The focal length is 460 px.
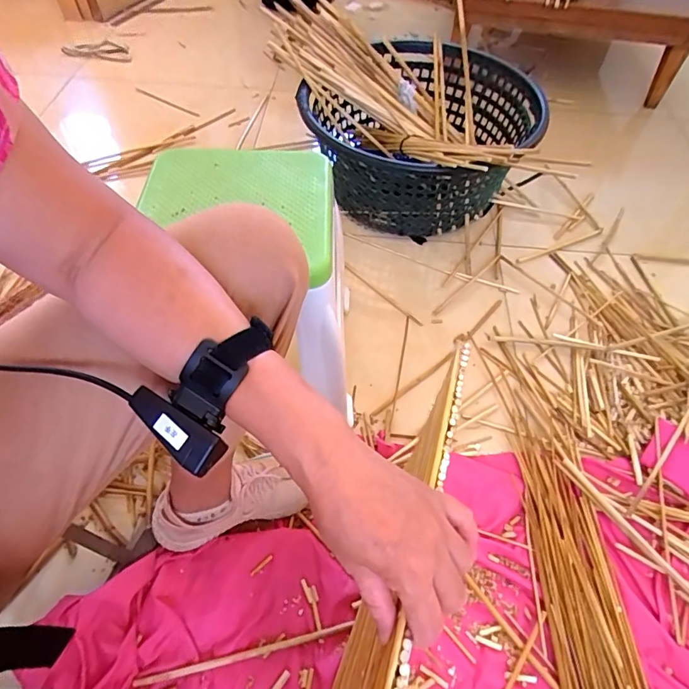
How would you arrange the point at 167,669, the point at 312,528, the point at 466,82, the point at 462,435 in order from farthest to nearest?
1. the point at 466,82
2. the point at 462,435
3. the point at 312,528
4. the point at 167,669

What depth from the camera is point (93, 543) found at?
1.961 feet

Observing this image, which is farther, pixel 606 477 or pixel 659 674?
pixel 606 477

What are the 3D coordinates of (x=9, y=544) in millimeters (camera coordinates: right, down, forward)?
(-269, 161, 367)

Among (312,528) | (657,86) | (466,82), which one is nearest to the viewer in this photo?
(312,528)

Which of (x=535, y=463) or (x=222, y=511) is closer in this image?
(x=222, y=511)

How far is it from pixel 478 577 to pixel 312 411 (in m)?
0.481

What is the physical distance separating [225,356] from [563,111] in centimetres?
151.6

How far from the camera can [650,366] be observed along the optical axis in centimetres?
82.4

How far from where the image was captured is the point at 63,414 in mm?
355

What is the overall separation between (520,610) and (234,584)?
38.4 centimetres

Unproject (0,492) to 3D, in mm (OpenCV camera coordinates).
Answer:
(-266, 114, 353)

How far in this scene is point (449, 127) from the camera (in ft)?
3.892

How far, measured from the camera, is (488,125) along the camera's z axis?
1.124 m

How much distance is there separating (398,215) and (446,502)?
0.773m

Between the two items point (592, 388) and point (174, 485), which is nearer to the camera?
point (174, 485)

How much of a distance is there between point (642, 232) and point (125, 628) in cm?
142.3

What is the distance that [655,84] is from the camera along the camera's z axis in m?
1.422

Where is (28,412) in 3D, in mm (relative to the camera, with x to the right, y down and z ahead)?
(-245, 52, 353)

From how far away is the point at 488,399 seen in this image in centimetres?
79.2

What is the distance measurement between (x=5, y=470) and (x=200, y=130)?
112.5cm

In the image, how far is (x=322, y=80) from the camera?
1.007m

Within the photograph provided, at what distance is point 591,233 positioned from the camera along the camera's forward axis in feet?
3.438
